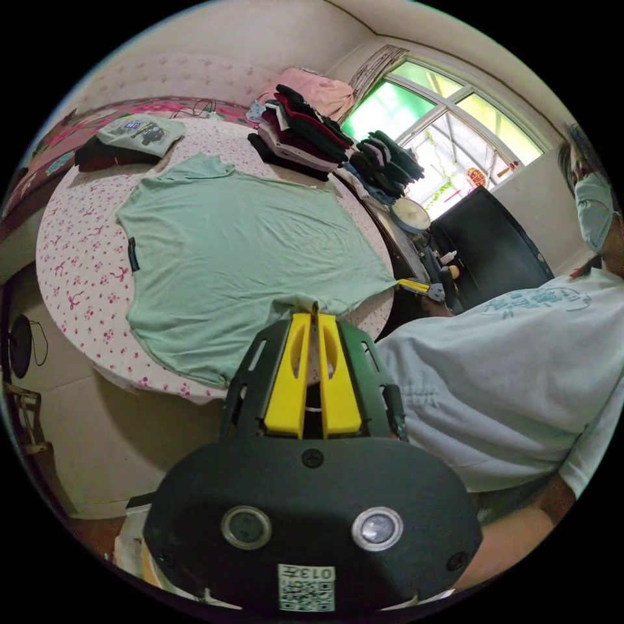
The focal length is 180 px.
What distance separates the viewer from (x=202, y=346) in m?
0.244

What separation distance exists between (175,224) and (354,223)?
70.3 centimetres

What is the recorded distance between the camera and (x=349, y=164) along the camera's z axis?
3.096 feet

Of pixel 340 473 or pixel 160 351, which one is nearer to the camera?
pixel 340 473

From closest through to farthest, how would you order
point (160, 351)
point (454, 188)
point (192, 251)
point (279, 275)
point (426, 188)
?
point (160, 351)
point (192, 251)
point (279, 275)
point (454, 188)
point (426, 188)

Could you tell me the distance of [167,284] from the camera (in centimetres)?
24.0

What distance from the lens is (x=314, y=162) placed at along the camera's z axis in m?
0.668

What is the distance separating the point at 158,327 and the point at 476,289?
1527 mm

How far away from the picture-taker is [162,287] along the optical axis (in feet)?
0.767

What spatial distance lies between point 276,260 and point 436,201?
193.47 inches

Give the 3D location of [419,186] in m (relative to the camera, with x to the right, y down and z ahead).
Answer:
(2.545, -3.149, 3.349)

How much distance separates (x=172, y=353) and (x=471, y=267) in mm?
1556

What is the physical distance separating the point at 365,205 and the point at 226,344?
1.115 m

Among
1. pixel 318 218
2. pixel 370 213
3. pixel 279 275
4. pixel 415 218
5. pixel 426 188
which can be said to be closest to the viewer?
pixel 279 275

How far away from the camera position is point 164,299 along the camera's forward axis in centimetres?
23.0

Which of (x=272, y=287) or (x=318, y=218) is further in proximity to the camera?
(x=318, y=218)

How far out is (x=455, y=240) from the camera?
105.2 cm

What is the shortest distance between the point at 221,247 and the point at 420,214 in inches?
59.55

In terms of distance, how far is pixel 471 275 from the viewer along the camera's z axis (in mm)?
963

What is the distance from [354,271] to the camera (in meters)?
0.573

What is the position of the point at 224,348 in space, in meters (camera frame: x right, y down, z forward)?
(-0.143, 0.051, 0.264)

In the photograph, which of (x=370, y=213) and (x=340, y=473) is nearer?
(x=340, y=473)

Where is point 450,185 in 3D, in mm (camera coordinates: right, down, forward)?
(3173, -3066, 2900)
